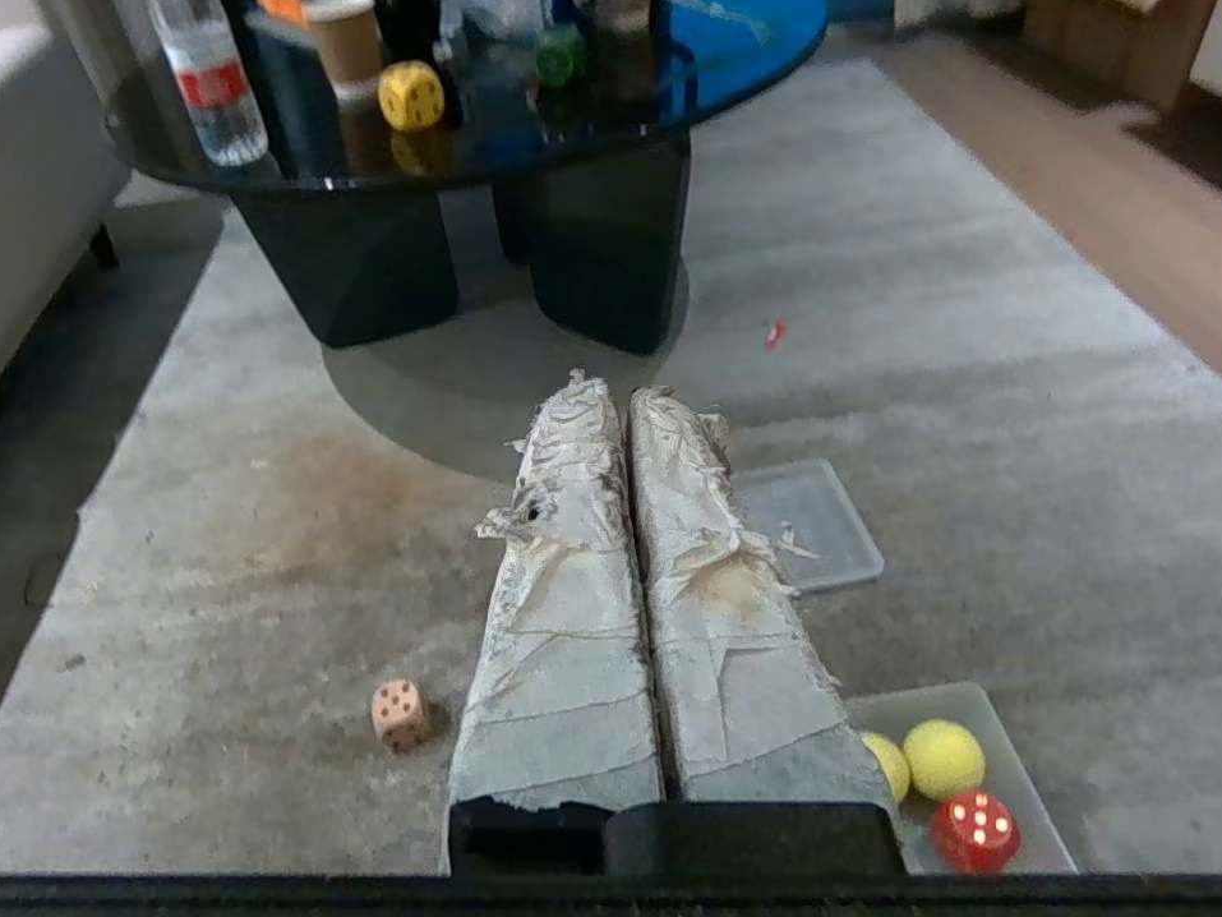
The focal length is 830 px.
Tell me the width of the yellow die at (413, 91) in the real world. (Unit: mm)
65mm
Distance from camera: which is greater, the yellow die at (413, 91) or the red die at (974, 829)?
the yellow die
